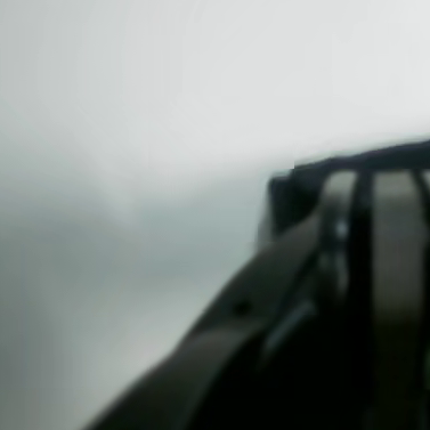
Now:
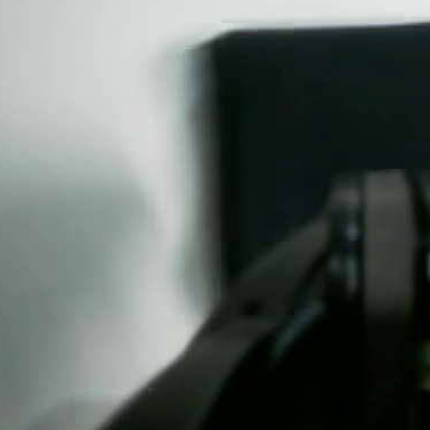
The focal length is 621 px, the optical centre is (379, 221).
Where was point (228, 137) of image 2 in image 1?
hidden
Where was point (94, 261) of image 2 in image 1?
hidden
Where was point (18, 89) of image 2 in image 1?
[95, 246]
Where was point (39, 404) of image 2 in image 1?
out of view
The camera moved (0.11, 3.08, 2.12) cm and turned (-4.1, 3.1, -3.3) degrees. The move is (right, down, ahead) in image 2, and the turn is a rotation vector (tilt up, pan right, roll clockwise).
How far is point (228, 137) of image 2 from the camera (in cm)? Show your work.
In image 1: hidden, so can't triangulate
Depth ≈ 20.0 cm
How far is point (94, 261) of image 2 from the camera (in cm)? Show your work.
In image 1: hidden, so can't triangulate
Depth ≈ 20.7 cm
